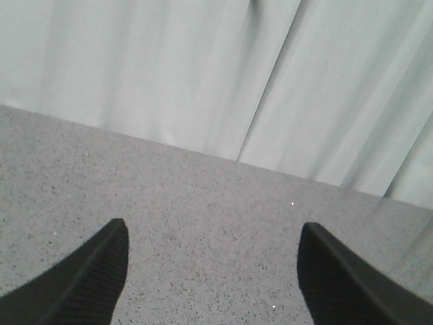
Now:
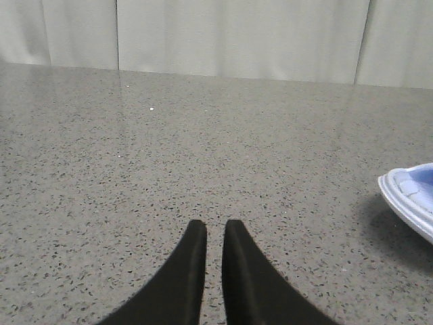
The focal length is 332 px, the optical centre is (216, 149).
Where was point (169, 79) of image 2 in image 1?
[39, 126]
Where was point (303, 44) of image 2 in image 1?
[197, 116]
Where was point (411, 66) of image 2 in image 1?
[287, 154]
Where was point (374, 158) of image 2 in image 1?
[226, 289]
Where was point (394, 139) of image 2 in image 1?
[250, 258]
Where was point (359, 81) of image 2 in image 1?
[241, 160]
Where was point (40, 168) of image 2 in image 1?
out of view
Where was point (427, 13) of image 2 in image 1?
[309, 115]
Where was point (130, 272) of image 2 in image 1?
out of view
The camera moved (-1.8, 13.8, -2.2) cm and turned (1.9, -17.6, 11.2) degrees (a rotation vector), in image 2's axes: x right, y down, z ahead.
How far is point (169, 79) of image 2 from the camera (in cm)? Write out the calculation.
Same point in image 1: (39, 126)
Lens distortion: small
Corrected for the turn = (39, 126) rotated by (-1.9, 17.6, -11.2) degrees = (154, 161)
Disparity in y = 161 − 79 = 82 px
Pixels from centre = 161 − 149 = 12 px
Depth = (focal length × move down − pixels from centre × move ahead) / disparity = (332 × 13.8 − 12 × (-2.2)) / 82 = (4581.6 − (-26.4)) / 82 = 4608 / 82 = 56.2 cm
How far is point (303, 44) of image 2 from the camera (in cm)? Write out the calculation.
Same point in image 1: (197, 116)
Lens distortion: small
Corrected for the turn = (197, 116) rotated by (-1.9, 17.6, -11.2) degrees = (295, 121)
Disparity in y = 121 − 44 = 77 px
Pixels from centre = 121 − 149 = -28 px
Depth = (focal length × move down − pixels from centre × move ahead) / disparity = (332 × 13.8 − (-28) × (-2.2)) / 77 = (4581.6 − 61.6) / 77 = 4520 / 77 = 58.7 cm
